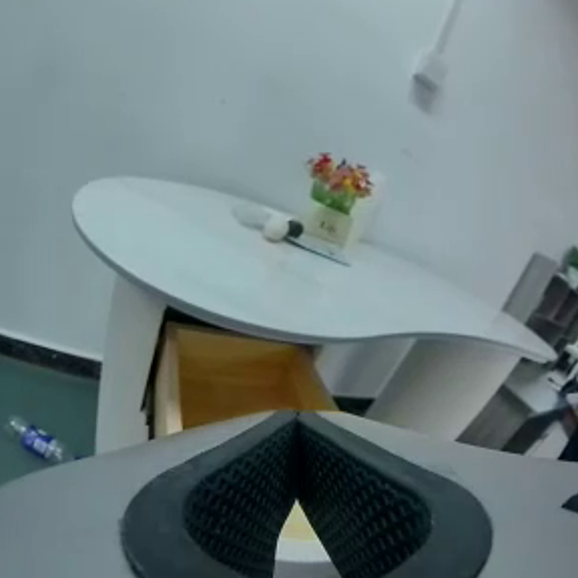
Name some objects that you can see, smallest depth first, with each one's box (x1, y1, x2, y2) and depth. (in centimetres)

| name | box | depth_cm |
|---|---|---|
| plastic water bottle | [6, 415, 70, 464] | 59.0 |
| green potted plant | [307, 153, 373, 247] | 62.0 |
| white wall socket | [413, 50, 450, 94] | 75.4 |

